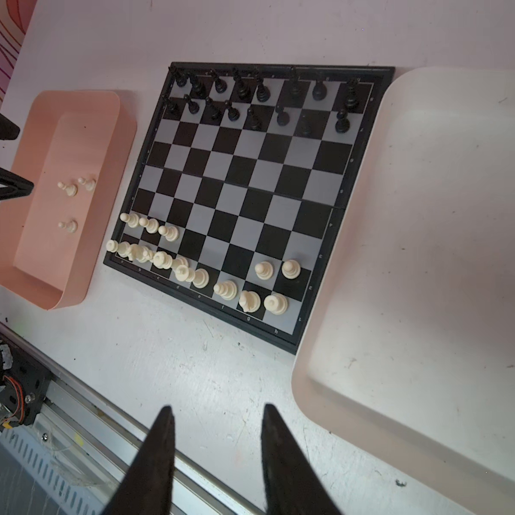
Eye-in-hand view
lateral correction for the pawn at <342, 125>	0.12 m to the right
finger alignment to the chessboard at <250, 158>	0.04 m to the right / 0.04 m up
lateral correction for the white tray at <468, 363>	0.19 m to the right
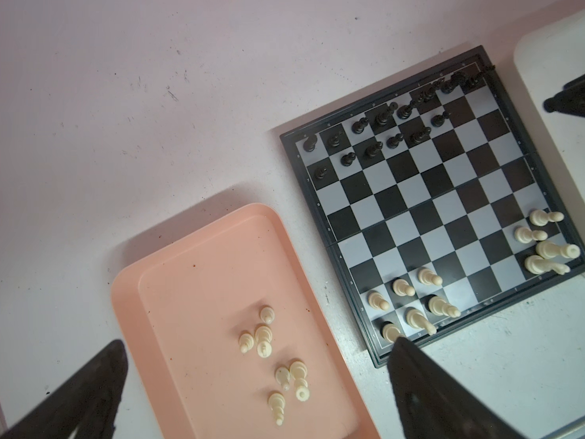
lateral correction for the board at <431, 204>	0.19 m to the right
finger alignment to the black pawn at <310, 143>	0.06 m to the right / 0.02 m up
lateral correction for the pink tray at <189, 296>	0.07 m to the left
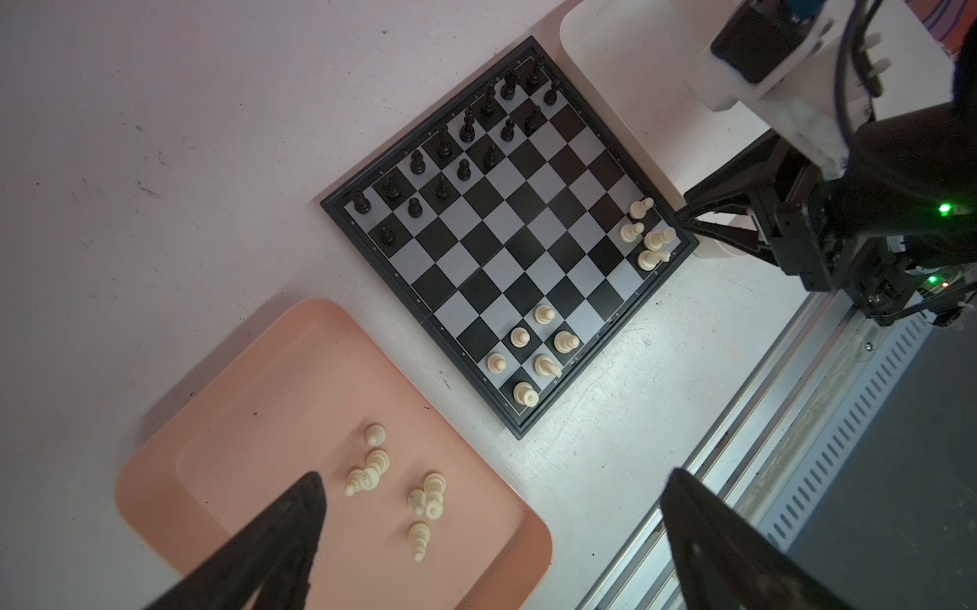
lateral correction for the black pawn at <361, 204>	0.10 m to the left
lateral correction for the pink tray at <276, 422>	0.17 m to the left
